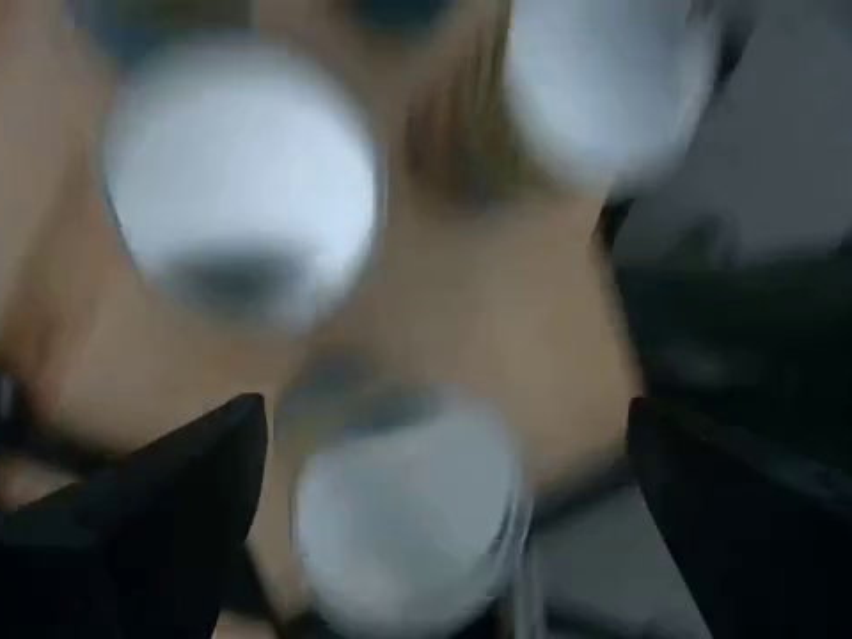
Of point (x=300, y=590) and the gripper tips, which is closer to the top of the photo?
the gripper tips

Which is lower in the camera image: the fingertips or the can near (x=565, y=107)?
the fingertips

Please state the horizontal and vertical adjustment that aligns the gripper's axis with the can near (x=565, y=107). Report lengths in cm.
right: 3.4 centimeters, then up: 5.8 centimeters

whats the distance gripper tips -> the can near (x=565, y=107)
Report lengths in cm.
10.1 centimeters

